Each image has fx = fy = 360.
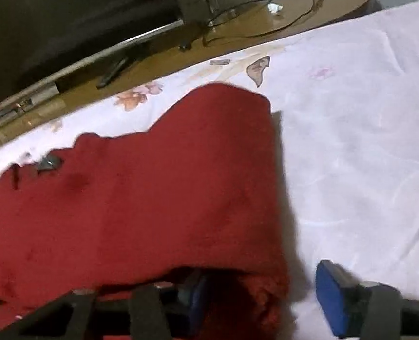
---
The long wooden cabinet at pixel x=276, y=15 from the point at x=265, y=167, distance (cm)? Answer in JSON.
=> {"value_cm": 72}
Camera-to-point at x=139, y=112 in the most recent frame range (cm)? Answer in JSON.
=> {"value_cm": 36}
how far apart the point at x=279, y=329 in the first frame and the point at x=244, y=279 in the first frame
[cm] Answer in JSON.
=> {"value_cm": 2}
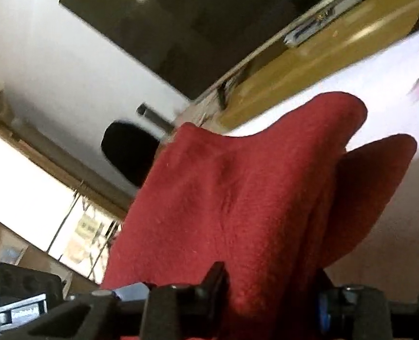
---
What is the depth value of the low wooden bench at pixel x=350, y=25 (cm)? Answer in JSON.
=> {"value_cm": 73}
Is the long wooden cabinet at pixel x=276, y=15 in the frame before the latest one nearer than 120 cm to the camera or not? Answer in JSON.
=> {"value": true}
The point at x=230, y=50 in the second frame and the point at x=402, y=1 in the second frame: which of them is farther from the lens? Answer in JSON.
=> {"value": "point at x=230, y=50 in the second frame"}
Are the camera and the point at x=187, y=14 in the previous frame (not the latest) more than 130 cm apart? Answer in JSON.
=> {"value": false}
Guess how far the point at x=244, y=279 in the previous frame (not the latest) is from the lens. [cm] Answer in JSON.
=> {"value_cm": 13}
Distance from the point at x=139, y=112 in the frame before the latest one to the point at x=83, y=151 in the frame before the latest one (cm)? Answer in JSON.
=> {"value_cm": 8}
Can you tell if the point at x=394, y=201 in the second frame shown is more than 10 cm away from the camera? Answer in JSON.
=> {"value": true}
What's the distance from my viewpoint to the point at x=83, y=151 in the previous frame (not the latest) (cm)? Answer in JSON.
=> {"value_cm": 30}
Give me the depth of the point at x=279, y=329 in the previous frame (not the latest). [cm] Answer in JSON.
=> {"value_cm": 12}
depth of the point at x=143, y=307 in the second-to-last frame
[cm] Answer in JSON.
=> {"value_cm": 9}
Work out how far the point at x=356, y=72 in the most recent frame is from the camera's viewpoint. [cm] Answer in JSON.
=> {"value_cm": 40}
